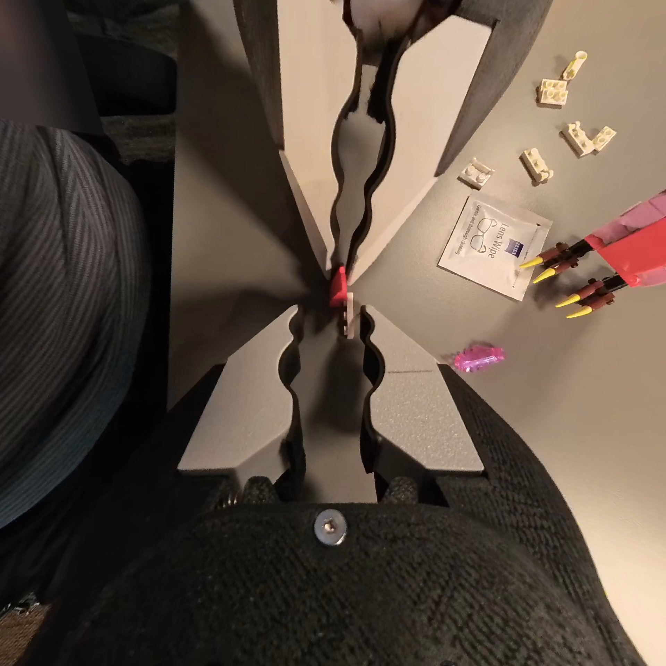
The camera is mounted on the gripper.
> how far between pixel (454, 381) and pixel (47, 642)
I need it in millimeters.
~97 millimeters
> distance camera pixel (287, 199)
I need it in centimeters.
~17.2 centimeters
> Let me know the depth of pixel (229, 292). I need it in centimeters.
~15.8 centimeters
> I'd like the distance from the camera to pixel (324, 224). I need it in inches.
~4.8 inches
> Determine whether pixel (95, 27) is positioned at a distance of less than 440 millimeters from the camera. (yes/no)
no
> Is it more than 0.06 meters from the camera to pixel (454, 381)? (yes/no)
yes
